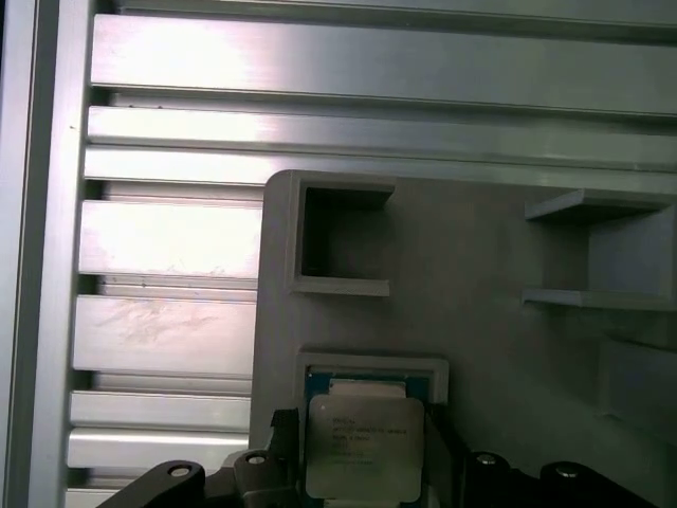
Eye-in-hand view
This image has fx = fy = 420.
The distance from the camera to the point at 527,32 comes out to 18.4 cm.
The distance from the camera to the point at 494,129 is 18.1 cm.
The point at 142,175 sits 17.6 cm from the camera.
The point at 494,80 and the point at 442,159 sit about 4.1 cm from each other.
Measured from the camera, the point at 442,159 is 18.0 cm away.
The photo places the point at 494,80 at a depth of 18.0 cm.
